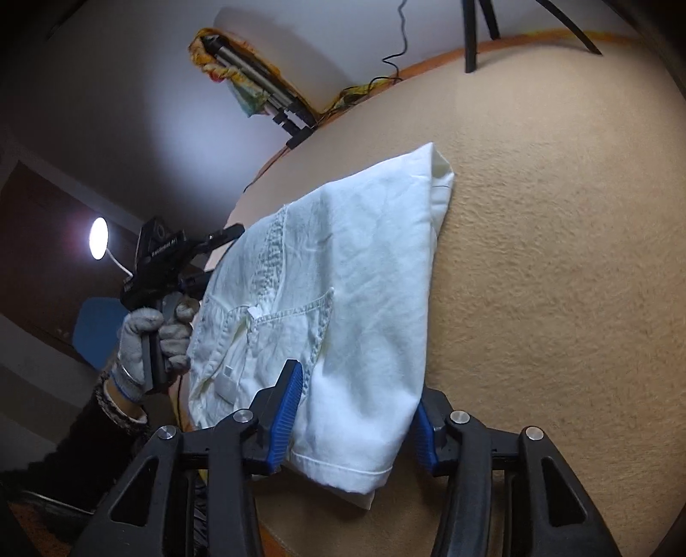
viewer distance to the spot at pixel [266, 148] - 59 cm
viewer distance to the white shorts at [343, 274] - 13 cm
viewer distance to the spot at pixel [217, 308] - 22 cm
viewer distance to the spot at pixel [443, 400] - 9 cm
